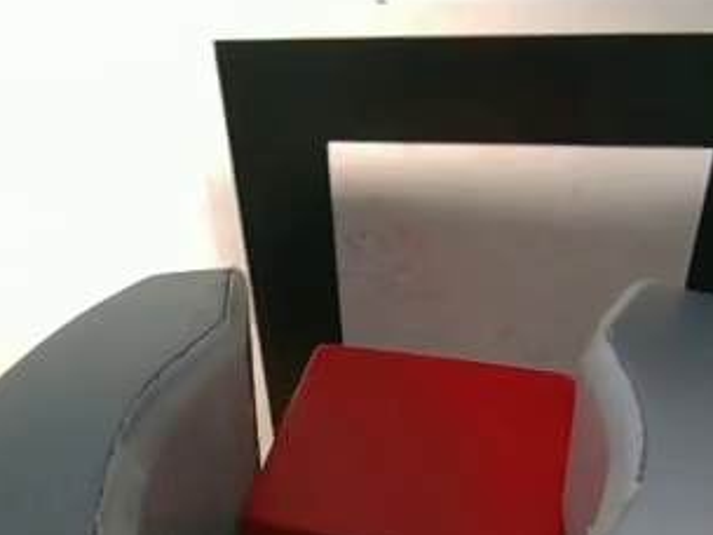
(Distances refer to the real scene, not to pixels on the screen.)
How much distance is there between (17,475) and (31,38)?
10.3cm

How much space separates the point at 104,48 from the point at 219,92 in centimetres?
2.2

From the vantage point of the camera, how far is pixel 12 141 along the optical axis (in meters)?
0.17

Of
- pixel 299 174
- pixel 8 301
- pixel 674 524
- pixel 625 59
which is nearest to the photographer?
pixel 674 524

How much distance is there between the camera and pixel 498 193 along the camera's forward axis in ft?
0.53

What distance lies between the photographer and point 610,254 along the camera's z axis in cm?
16.5

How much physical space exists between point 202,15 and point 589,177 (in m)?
0.07

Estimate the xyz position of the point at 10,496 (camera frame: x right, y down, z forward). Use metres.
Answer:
(-0.031, 0.021, 0.079)

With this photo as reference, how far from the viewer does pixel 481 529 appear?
109 millimetres

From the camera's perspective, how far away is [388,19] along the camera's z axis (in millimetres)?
149

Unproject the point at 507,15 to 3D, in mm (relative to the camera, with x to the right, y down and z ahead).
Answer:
(22, -37, 145)

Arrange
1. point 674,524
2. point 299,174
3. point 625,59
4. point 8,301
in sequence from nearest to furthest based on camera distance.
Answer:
point 674,524, point 625,59, point 299,174, point 8,301

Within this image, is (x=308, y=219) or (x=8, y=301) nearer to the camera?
(x=308, y=219)

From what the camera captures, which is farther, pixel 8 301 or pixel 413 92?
pixel 8 301

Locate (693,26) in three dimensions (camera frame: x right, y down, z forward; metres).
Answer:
(0.048, -0.034, 0.142)

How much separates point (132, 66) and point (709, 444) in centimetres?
11.7

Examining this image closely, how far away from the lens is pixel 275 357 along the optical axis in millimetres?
194

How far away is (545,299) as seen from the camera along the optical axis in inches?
6.81

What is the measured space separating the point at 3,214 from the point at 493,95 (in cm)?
10.1

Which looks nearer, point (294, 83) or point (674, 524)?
point (674, 524)

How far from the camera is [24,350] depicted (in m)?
0.21

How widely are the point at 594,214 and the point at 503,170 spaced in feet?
0.06

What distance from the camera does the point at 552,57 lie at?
0.15m
